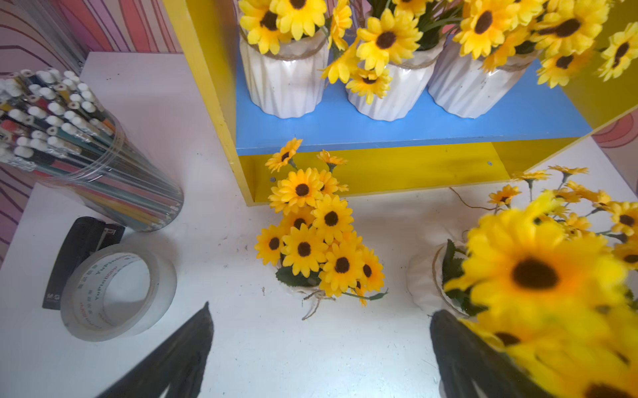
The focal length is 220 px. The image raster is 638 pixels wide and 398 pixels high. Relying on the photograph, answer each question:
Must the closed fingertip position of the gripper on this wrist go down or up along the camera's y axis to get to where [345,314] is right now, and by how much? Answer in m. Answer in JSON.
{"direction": "down", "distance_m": 0.107}

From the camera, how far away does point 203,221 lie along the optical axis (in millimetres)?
343

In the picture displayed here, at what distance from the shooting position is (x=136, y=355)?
27.0 centimetres

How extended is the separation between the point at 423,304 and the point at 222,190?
1.132ft

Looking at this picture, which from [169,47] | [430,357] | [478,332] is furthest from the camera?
[169,47]

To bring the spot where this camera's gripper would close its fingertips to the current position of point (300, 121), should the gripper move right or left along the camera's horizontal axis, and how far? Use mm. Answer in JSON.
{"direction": "left", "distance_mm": 23}

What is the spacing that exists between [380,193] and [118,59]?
578 millimetres

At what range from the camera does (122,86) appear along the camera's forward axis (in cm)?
42.6

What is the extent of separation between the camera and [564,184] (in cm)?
29.2

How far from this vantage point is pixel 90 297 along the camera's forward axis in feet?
0.883

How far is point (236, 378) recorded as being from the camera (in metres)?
0.271

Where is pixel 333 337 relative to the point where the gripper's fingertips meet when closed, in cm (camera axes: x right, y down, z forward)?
(1.8, 12.9, 20.7)

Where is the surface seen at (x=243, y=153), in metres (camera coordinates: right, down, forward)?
(-0.083, -0.043, 0.239)

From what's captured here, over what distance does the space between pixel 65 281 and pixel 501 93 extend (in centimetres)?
55.0

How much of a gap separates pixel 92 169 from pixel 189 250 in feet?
0.508

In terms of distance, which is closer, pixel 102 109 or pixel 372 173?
pixel 102 109

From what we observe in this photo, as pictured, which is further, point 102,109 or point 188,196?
point 188,196

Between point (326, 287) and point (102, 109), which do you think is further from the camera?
point (102, 109)

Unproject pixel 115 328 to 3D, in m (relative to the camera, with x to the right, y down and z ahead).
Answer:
(-0.222, 0.134, 0.241)

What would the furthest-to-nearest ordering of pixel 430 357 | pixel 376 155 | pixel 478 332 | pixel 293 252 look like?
pixel 376 155, pixel 430 357, pixel 293 252, pixel 478 332

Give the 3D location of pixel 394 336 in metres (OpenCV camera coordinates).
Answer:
(0.104, 0.185, 0.313)

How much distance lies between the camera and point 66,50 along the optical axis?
42.6cm

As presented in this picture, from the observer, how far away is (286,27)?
0.452 ft

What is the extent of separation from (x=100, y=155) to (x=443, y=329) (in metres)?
0.293

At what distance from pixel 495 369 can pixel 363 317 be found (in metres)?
0.280

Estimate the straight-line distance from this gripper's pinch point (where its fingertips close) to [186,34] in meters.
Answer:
0.168

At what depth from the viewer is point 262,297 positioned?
1.020 ft
